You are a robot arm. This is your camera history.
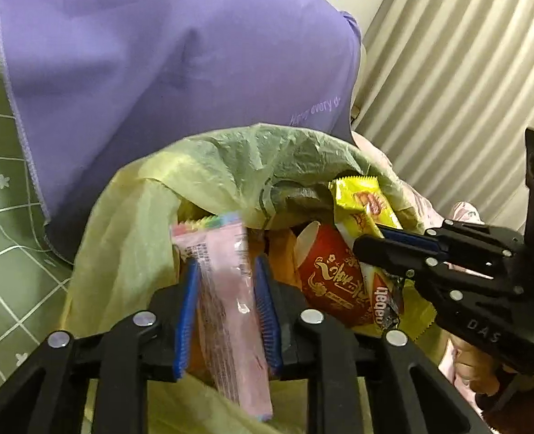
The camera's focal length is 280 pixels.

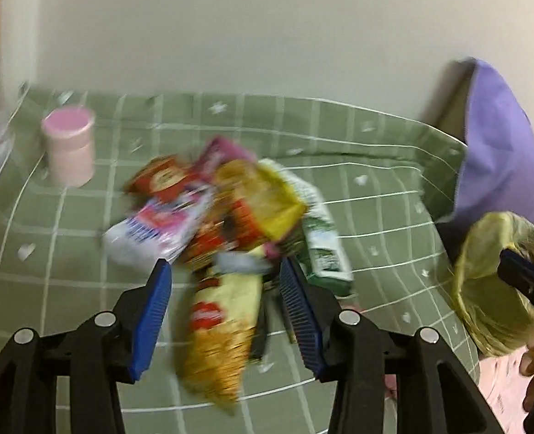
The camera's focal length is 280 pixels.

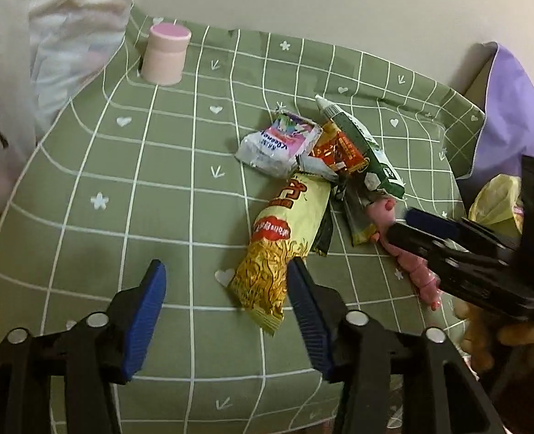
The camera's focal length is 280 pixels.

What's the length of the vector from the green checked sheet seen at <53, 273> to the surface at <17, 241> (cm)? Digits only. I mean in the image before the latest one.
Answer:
4.9
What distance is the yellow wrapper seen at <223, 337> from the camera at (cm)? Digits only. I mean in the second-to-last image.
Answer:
18.0
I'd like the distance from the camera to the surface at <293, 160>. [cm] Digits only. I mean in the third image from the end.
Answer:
19.5
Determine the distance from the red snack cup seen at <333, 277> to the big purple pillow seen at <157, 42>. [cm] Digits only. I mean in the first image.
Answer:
20.7
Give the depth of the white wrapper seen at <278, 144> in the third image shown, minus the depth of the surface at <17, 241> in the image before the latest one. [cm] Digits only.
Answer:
10.3
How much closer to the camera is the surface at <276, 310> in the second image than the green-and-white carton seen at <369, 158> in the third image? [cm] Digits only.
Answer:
4.9
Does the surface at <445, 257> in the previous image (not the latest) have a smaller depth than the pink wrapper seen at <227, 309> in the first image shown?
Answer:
No.
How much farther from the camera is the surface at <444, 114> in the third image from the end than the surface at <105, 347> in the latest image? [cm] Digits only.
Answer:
139.8
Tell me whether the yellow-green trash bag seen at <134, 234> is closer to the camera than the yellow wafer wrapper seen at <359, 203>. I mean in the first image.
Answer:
Yes.
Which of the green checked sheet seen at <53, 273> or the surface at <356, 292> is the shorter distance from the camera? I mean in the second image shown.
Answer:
green checked sheet seen at <53, 273>
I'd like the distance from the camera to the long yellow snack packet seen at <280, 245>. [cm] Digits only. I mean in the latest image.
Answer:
19.9
